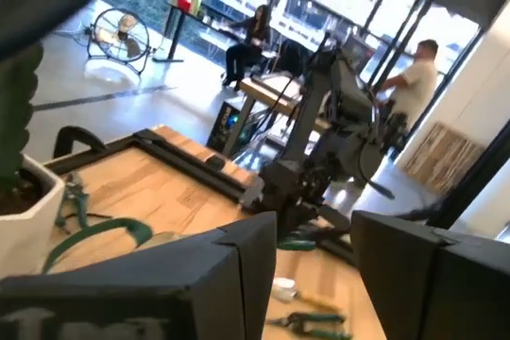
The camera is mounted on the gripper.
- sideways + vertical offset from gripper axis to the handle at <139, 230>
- You'd go 18.2 centimetres to the left and 12.7 centimetres down.
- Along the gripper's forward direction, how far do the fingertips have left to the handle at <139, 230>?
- 21.0 centimetres ahead.
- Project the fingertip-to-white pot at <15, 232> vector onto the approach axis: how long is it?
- Looks like 17.6 centimetres.
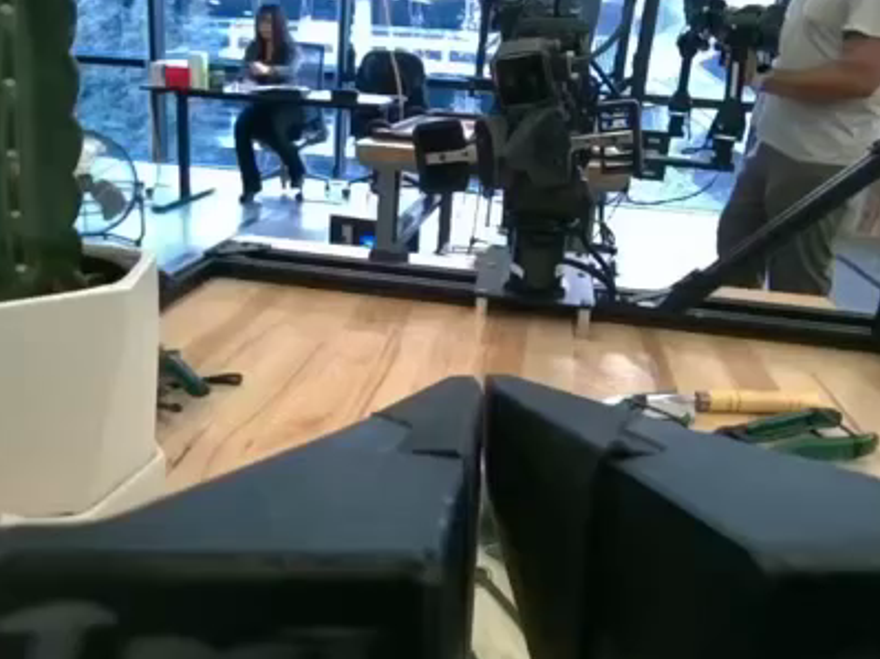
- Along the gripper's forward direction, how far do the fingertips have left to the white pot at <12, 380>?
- 19.9 centimetres ahead.
